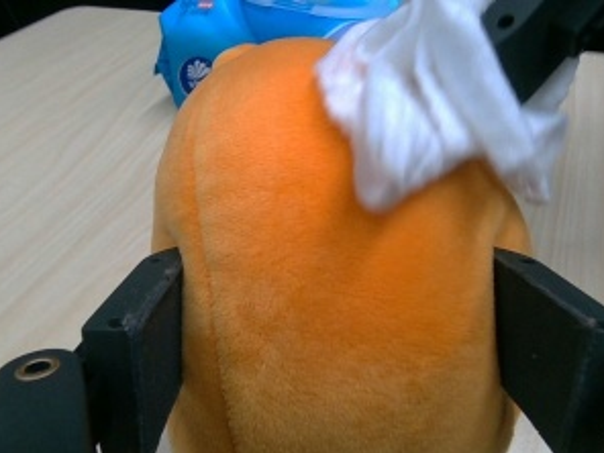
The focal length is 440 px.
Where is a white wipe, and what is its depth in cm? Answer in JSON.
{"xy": [433, 113], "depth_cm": 8.4}
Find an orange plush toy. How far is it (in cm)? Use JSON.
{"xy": [333, 307], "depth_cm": 7.2}
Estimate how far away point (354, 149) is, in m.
0.076
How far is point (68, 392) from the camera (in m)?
0.058
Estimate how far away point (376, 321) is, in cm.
7.2
